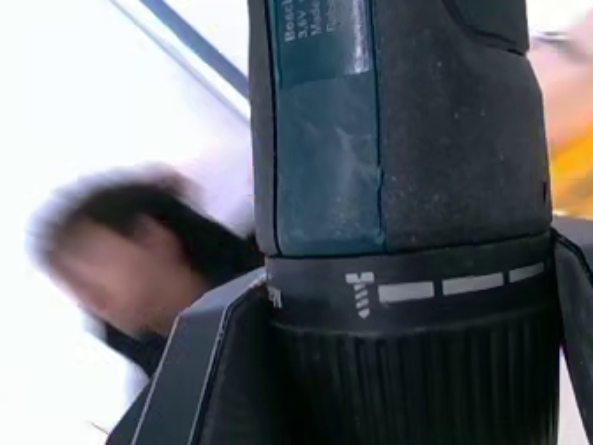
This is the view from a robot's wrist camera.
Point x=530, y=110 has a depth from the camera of 8.1 centimetres.
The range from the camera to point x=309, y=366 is 8.1 centimetres.
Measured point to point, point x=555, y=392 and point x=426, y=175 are 3.4 centimetres apart.
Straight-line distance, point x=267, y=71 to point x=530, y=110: 3.2 centimetres.
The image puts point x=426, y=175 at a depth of 7.5 centimetres.
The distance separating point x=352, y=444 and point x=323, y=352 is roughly 1.2 centimetres.
